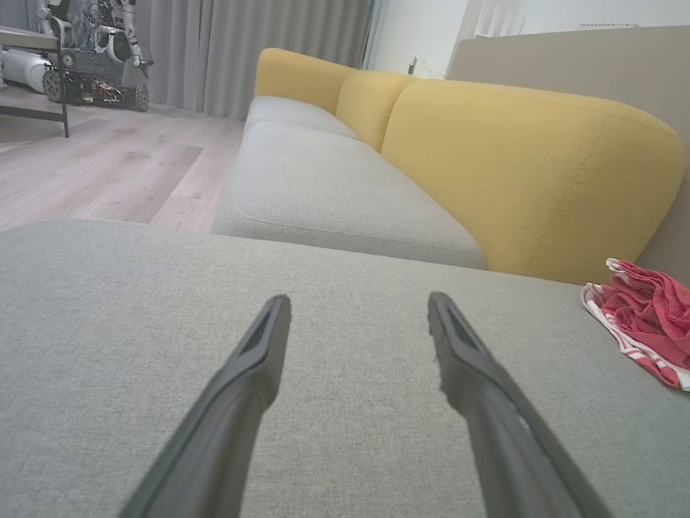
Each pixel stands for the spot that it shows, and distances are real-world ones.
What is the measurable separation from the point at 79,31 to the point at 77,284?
352.5 cm

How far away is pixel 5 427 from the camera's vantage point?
0.613ft

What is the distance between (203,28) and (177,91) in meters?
0.597

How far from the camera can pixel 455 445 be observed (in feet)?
0.761

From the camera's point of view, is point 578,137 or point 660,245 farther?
point 660,245

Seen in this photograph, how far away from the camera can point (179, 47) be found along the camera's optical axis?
3.195 metres

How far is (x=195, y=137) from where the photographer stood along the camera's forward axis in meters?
2.500

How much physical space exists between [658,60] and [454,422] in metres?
1.044

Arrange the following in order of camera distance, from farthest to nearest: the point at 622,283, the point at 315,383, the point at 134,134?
the point at 134,134, the point at 622,283, the point at 315,383

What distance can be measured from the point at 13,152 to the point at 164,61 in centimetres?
214.9

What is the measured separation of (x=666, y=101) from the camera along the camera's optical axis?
763mm

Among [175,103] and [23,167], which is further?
[175,103]

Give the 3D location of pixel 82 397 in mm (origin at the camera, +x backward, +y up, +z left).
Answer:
(-212, -85, 161)

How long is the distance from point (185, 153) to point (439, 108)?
1539 millimetres

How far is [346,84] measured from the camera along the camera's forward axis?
2513 millimetres

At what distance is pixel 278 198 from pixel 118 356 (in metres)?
0.470

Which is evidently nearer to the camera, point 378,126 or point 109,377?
point 109,377

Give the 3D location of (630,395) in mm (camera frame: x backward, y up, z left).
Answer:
(-315, -131, -275)

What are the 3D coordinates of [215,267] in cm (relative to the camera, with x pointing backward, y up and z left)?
(-37.2, -0.9, 13.5)

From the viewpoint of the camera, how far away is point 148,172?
1677 mm

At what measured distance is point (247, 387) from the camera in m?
0.074

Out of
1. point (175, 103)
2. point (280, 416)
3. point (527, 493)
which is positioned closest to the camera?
point (527, 493)

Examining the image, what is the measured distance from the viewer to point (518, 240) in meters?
0.737
